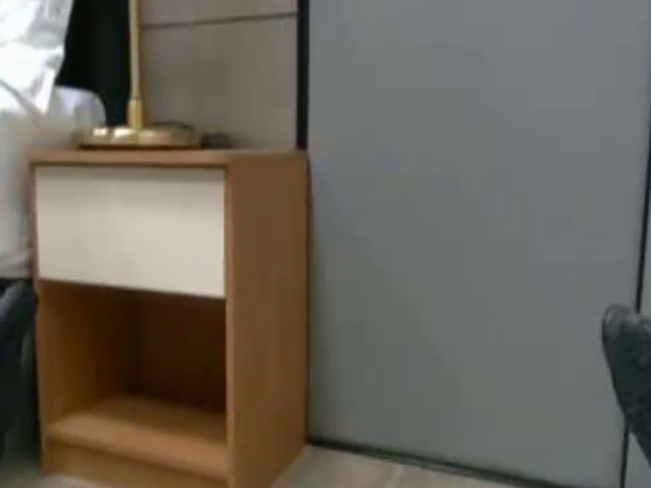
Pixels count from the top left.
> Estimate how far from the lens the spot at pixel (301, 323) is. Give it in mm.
1216mm
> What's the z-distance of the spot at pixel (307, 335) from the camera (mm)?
1256mm
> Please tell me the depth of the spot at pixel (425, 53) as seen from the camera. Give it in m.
1.142m
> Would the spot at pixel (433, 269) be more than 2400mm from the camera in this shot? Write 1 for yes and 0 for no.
0
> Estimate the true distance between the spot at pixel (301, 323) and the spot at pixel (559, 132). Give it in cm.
49.0cm
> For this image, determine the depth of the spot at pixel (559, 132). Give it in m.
1.087m
